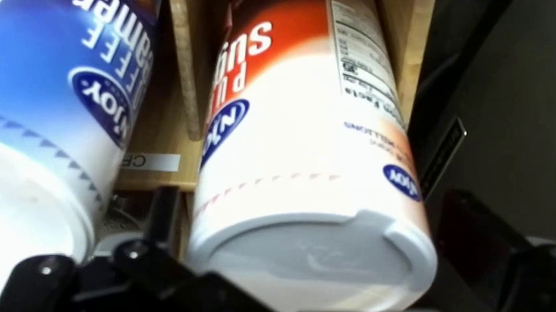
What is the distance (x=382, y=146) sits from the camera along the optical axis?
0.493 ft

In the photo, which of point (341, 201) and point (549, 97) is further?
point (549, 97)

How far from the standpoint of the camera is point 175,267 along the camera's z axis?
10.7 centimetres

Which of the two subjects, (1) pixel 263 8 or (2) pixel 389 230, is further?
(1) pixel 263 8

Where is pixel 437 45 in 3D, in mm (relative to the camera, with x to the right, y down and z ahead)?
(95, -67, 308)

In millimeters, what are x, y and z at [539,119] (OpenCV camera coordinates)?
(110, -15, 220)

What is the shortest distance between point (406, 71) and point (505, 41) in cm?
7.8

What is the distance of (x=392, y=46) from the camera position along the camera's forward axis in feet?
0.712

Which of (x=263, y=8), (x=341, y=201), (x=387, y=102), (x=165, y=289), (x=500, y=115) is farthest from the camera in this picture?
(x=500, y=115)

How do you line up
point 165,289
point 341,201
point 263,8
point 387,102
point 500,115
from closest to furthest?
point 165,289
point 341,201
point 387,102
point 263,8
point 500,115

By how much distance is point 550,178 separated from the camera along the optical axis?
8.31 inches

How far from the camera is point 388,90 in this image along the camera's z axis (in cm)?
17.9

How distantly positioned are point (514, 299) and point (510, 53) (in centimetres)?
17.3

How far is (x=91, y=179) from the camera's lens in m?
0.142

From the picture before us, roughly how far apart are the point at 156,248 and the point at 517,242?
0.305 ft

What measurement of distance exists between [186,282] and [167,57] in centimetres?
21.2

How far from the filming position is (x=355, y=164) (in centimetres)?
13.9

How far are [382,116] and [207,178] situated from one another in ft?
0.197

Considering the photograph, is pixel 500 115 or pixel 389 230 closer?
pixel 389 230

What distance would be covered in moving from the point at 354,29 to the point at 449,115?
4.77 inches

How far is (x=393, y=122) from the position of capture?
164 mm

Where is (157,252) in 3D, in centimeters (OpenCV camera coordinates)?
(-2.9, 2.3, 11.2)

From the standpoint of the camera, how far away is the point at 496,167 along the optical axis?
24.4cm
